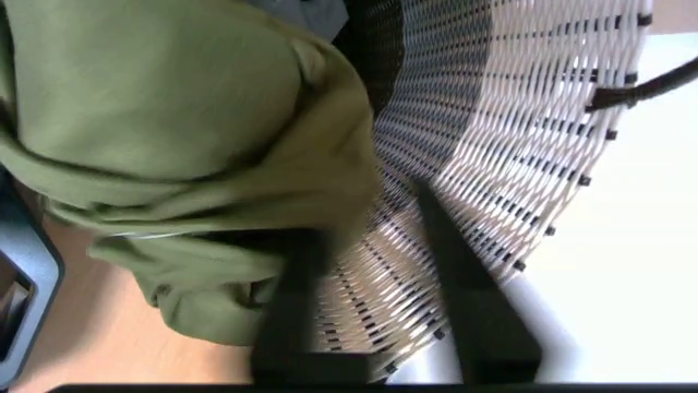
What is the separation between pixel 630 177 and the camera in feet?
1.982
